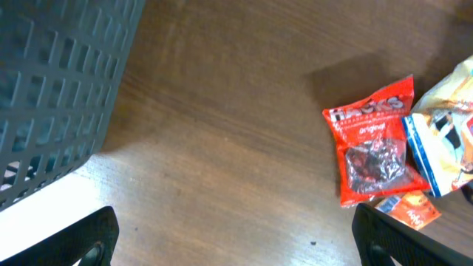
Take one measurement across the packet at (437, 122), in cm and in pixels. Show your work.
Real size ~ 14.6 cm
Endpoints: (437, 83), (437, 196)
Size in pixels = 196 - 83 = 113 px
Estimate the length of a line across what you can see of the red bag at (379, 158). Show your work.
Real size ~ 13.2 cm
Endpoints: (368, 97), (387, 195)
Size in pixels = sqrt((387 - 368)**2 + (195 - 97)**2) = 100 px
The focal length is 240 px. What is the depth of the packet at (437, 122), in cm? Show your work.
Distance = focal length * real size / size in pixels = 240 * 14.6 / 113 = 31.0 cm
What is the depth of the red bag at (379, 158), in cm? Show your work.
Distance = focal length * real size / size in pixels = 240 * 13.2 / 100 = 31.7 cm
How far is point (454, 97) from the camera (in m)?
0.30
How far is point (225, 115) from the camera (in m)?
0.35
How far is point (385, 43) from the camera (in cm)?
33.3
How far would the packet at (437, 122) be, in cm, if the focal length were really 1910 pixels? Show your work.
Distance = focal length * real size / size in pixels = 1910 * 14.6 / 113 = 246.8 cm
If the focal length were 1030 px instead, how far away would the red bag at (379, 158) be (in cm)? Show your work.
Distance = focal length * real size / size in pixels = 1030 * 13.2 / 100 = 136.0 cm
